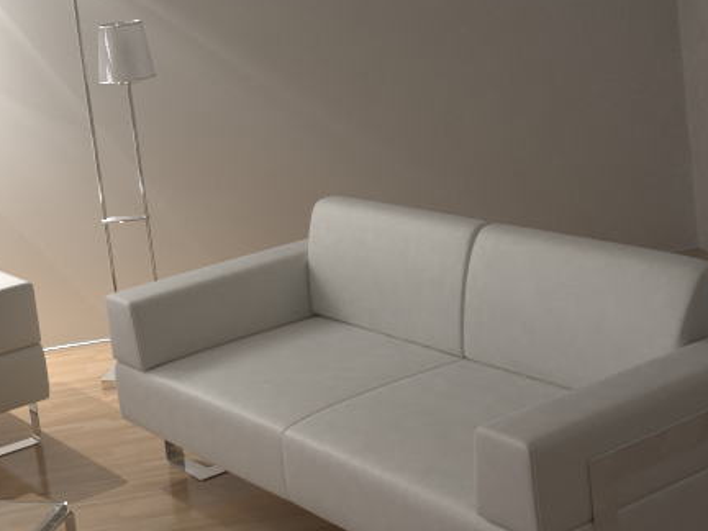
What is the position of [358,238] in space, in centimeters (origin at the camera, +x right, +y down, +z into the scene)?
(1, -8, 428)

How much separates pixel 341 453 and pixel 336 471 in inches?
1.7

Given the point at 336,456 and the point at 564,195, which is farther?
the point at 564,195

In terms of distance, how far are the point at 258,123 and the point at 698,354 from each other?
278 centimetres

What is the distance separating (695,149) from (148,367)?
287 centimetres

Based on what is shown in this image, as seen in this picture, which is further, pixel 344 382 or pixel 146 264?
pixel 146 264

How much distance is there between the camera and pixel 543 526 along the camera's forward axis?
2932 millimetres

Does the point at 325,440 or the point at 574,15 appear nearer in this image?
the point at 325,440

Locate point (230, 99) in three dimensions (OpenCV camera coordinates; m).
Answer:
(-0.49, -0.66, 5.66)

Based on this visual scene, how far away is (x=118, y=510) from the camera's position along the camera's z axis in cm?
418

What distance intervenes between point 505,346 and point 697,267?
61 cm

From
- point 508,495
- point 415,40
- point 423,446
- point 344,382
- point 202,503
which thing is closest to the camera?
point 508,495

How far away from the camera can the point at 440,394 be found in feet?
12.1

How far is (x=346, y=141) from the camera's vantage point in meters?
5.81

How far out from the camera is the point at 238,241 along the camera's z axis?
19.1ft

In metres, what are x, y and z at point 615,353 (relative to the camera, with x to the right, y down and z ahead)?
(0.60, 0.20, 3.52)

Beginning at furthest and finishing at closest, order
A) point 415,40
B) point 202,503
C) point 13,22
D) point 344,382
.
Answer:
point 415,40
point 13,22
point 202,503
point 344,382

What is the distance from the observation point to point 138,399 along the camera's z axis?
422 cm

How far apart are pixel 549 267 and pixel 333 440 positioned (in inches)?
27.5

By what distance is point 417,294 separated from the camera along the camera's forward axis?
4074 mm

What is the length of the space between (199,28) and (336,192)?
2.87 feet

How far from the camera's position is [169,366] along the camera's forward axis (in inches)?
164

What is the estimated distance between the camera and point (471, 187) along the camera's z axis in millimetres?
5973
